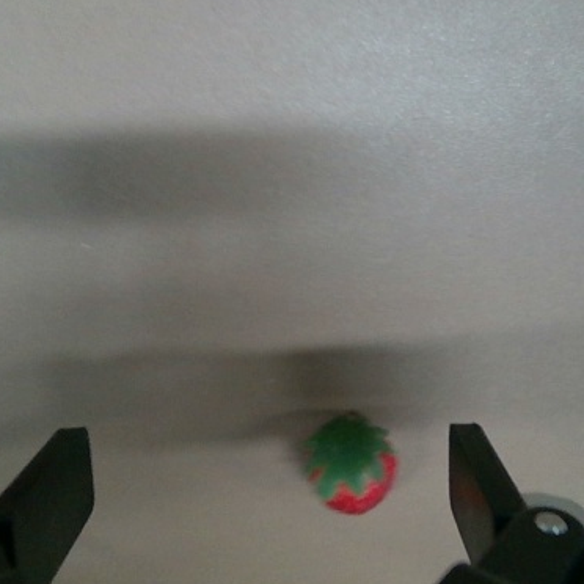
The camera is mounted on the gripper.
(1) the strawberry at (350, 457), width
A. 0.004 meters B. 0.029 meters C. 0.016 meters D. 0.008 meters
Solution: B. 0.029 meters
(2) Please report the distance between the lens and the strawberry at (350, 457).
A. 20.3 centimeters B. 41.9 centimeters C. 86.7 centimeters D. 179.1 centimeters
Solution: A. 20.3 centimeters
